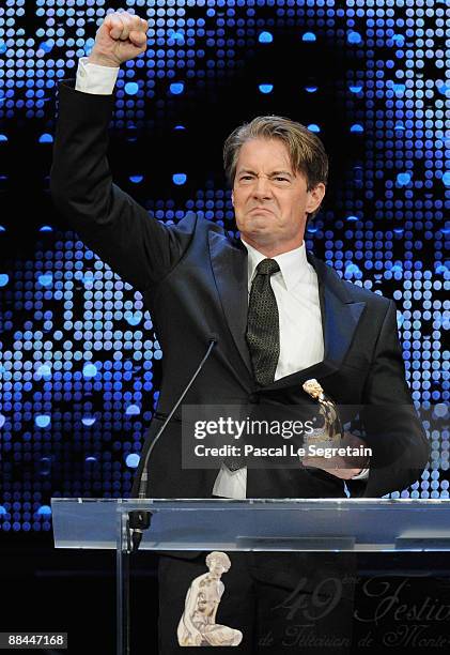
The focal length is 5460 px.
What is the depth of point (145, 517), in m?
9.369
